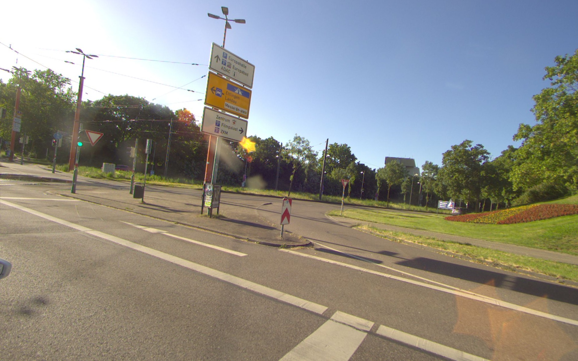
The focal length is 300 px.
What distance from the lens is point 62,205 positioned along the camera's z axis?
11220 millimetres

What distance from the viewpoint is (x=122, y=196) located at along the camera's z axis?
1766 cm

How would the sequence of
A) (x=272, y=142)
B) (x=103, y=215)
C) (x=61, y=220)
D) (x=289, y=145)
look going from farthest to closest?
(x=272, y=142) → (x=289, y=145) → (x=103, y=215) → (x=61, y=220)

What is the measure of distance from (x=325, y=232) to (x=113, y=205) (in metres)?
9.05

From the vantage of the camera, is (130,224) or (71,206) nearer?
(130,224)

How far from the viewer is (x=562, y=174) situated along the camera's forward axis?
53.5 ft

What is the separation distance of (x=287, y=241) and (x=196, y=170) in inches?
2228

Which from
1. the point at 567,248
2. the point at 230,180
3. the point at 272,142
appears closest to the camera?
the point at 567,248

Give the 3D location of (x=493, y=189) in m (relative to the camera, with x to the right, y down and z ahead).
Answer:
(25.58, 0.17, 37.45)

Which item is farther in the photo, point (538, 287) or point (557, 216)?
point (557, 216)

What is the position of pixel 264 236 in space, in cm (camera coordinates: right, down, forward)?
(-80, 141, 912)

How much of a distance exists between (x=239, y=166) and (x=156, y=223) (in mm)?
59201

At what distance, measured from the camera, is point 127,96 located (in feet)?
183

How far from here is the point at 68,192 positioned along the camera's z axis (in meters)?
15.9

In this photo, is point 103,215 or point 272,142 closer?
point 103,215

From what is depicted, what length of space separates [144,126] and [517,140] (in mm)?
52629

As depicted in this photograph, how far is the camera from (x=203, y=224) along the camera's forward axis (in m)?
10.0

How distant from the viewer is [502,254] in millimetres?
12135

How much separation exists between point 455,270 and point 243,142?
8831 millimetres

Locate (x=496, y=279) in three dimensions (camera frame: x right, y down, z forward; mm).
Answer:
(5232, 2215, 7539)

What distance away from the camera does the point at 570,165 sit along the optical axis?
56.2ft

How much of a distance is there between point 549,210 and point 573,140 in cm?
1037

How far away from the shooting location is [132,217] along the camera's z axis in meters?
10.4
